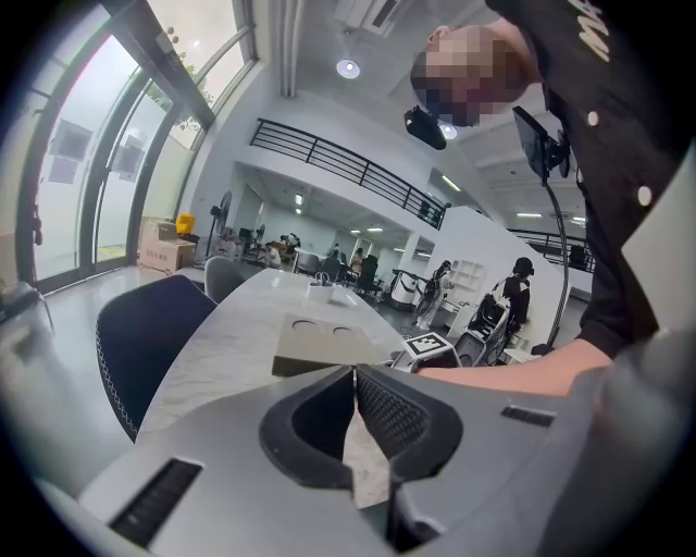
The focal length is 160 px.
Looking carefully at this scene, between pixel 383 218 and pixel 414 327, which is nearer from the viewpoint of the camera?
pixel 414 327

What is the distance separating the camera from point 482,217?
361.7cm

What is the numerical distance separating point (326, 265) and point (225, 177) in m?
3.178

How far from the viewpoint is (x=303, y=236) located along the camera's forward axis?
267.27 inches

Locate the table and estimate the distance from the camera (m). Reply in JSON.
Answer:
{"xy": [219, 360], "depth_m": 0.247}

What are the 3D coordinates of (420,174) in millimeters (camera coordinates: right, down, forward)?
(2164, -3456, 4511)

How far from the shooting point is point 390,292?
4.496 metres

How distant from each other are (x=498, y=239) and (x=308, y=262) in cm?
454.9

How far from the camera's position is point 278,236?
21.037 feet

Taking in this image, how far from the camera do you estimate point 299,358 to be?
0.943 feet

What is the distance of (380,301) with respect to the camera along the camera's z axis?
15.171 ft

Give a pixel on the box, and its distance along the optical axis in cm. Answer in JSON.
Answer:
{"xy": [327, 343], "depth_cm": 37.2}

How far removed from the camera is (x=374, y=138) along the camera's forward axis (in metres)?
3.849

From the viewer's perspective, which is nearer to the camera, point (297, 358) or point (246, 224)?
point (297, 358)

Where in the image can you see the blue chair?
[147, 338]

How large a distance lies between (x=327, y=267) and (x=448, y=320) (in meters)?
3.435

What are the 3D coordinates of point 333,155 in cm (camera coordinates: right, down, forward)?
(-53.3, -338.9, 371.9)

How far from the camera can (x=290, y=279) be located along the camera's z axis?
100.1 centimetres

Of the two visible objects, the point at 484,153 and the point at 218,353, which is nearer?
the point at 218,353

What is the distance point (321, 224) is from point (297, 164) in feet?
11.365
